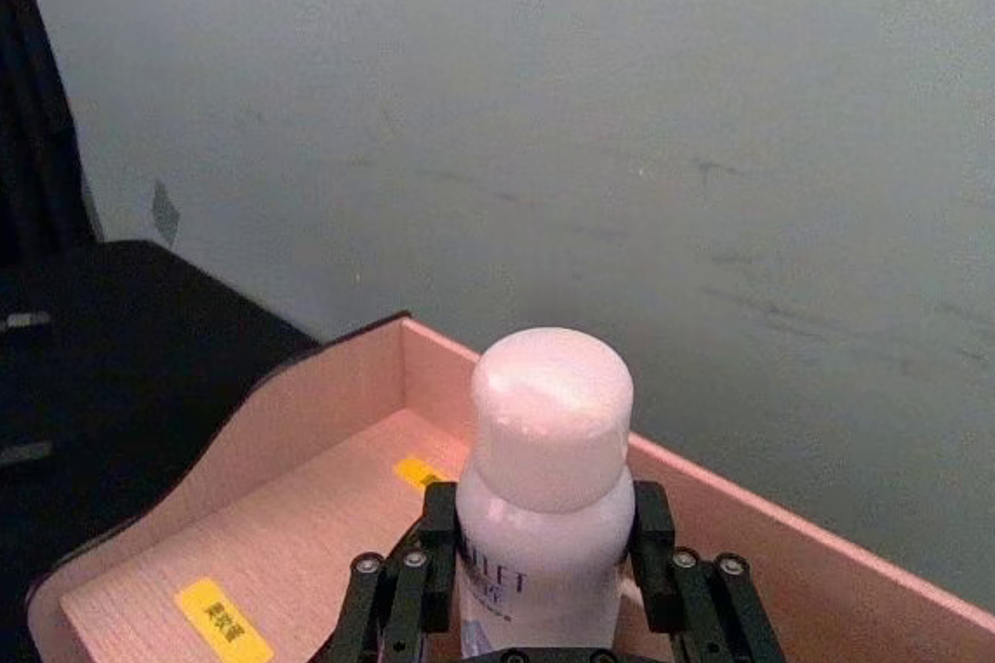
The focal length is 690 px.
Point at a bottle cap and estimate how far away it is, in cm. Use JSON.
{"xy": [548, 387], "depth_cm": 13.5}
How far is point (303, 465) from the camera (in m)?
0.328
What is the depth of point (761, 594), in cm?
24.6
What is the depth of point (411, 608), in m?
0.126
